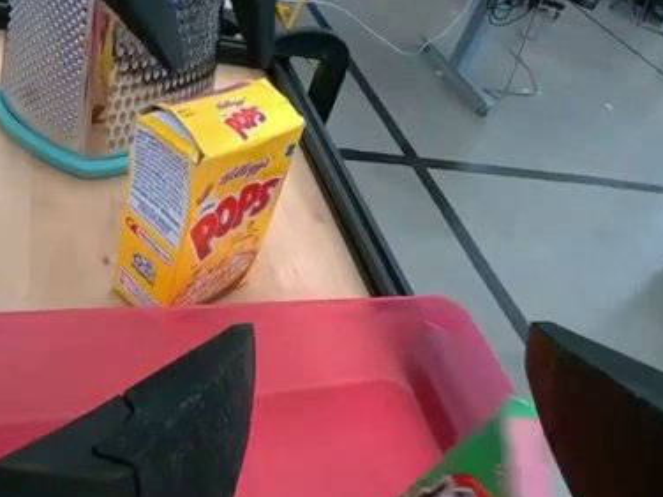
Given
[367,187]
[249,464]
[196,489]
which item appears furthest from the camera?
[367,187]

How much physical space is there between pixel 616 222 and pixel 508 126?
2.422 ft

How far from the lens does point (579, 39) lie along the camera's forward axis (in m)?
4.713

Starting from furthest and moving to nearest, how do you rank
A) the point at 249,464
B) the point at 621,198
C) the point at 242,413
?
the point at 621,198 > the point at 249,464 > the point at 242,413

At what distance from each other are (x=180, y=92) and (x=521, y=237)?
6.593 feet

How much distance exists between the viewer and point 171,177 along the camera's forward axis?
25.1 cm

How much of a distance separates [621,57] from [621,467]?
18.178ft

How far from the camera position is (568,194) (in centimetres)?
264.1

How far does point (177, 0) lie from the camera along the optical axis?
0.352 metres

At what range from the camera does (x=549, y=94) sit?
11.554 feet

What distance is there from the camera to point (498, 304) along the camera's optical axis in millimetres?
1871

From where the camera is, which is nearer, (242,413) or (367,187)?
(242,413)

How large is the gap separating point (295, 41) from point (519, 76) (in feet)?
11.068

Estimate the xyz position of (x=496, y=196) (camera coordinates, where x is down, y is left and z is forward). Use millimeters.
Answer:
(-217, -692, 2389)

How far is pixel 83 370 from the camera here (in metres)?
0.248

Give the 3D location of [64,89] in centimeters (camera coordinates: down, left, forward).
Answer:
(-9.9, 16.6, 35.3)

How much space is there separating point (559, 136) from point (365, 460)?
10.313 feet

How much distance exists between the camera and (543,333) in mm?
99

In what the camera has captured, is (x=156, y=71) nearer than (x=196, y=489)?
No

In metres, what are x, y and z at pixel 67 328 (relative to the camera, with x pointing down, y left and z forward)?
(0.032, 0.106, 0.229)

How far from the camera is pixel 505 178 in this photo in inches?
99.19

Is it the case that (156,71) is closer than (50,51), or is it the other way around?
(50,51)
